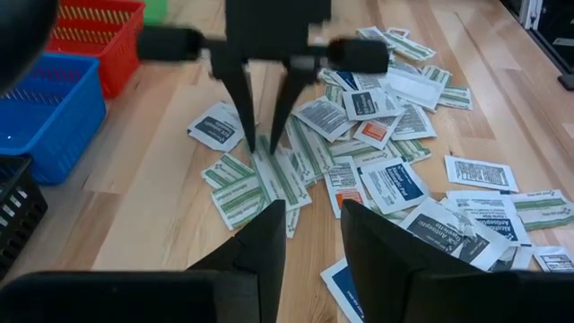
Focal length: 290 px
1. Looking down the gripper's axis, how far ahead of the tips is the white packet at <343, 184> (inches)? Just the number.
5.5
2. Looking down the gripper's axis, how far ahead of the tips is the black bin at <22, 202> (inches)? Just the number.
3.1
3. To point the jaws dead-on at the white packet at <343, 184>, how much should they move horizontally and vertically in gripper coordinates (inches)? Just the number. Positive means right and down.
(1.5, 2.0)
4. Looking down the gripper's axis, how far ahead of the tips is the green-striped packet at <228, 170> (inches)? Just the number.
5.8
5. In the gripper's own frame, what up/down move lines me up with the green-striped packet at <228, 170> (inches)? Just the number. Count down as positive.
1.6
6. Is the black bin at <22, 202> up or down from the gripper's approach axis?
down
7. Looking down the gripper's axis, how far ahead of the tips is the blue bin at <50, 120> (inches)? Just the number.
4.4
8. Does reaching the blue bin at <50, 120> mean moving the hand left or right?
left
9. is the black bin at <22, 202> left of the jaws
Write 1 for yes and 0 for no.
1
